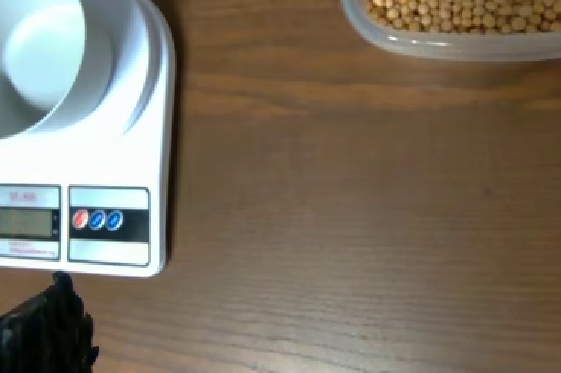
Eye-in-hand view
> Seen from the wrist camera, should the robot steer its gripper right or left to approach the display?
Left
> A card covers exactly one half of the image, right or left. Which half must it be if the display is hidden?
Left
> In standard image coordinates, is the x value of the scale at [72, 181] greater than half the image width?
No
